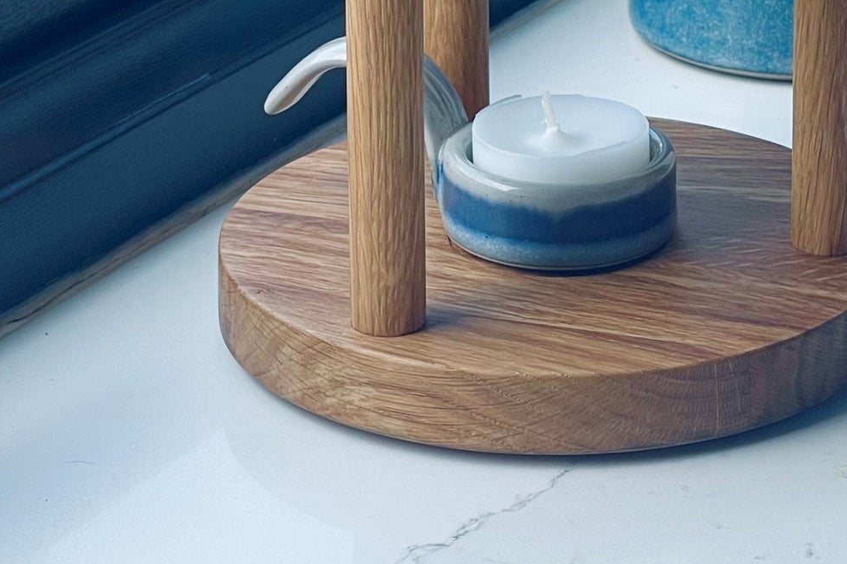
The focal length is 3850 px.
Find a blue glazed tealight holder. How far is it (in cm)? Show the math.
Position in the image: (555, 213)
Edges: (440, 207), (673, 218)
Size in pixels = sqrt((673 - 440)**2 + (218 - 207)**2) = 233 px
True size ~ 5.2 cm
Distance = focal length * true size / size in pixels = 3850 * 5.2 / 233 = 85.9 cm
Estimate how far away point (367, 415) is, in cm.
82.0
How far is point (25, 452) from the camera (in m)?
0.824
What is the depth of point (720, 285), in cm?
84.3
